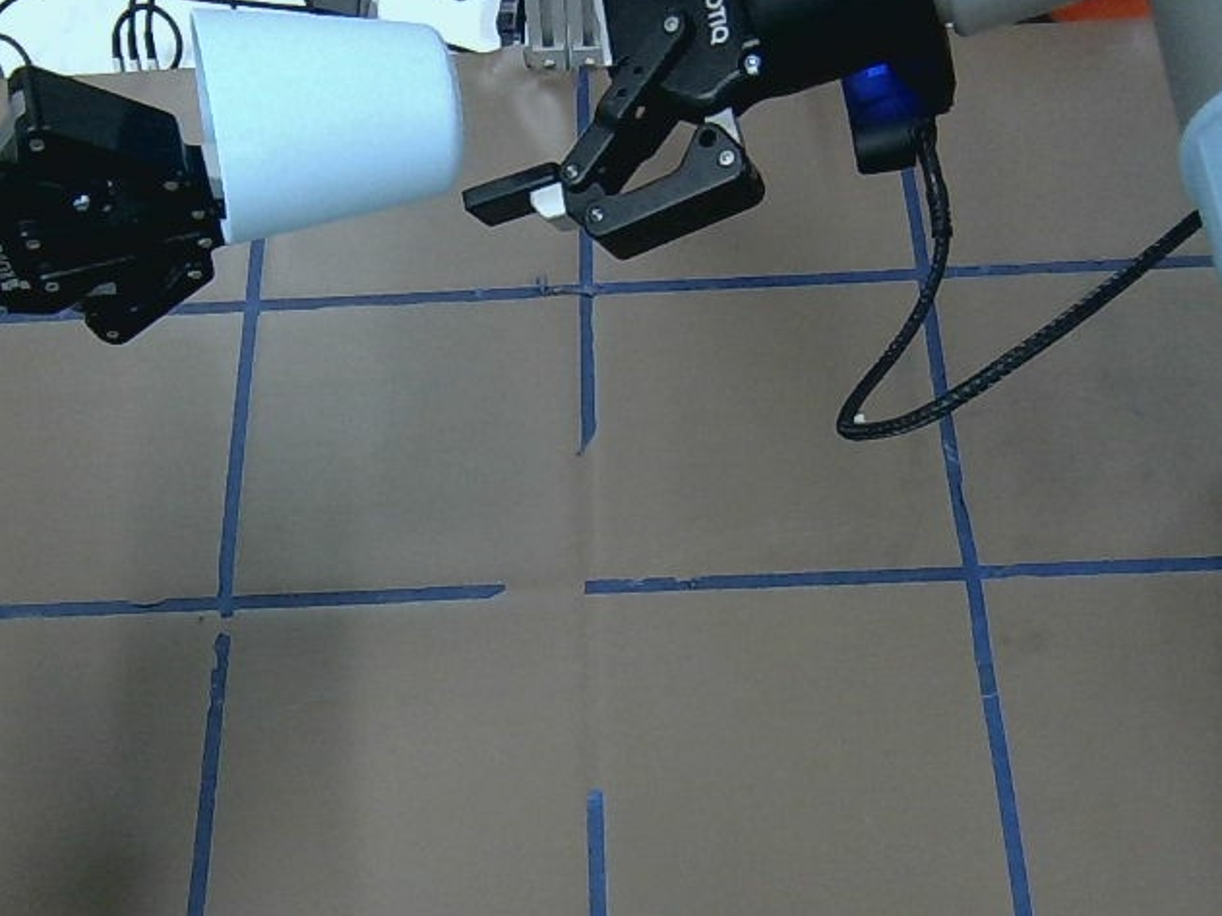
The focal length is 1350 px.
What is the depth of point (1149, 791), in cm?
80.8
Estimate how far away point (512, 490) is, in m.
0.92
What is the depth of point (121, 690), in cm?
87.3
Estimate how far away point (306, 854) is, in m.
0.82
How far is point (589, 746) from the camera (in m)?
0.84
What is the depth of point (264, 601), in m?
0.90
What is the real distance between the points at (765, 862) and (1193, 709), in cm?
28.2
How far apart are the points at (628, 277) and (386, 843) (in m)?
0.45
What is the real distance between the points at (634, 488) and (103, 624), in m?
0.36
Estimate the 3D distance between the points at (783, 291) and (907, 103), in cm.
47.3
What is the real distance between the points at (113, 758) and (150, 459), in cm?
21.9
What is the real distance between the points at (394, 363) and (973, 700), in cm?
45.7
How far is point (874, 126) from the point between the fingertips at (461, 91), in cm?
15.4
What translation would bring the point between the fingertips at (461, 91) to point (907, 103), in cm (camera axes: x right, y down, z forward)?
16.6, 0.5, -0.1
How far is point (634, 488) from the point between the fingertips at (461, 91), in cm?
43.0
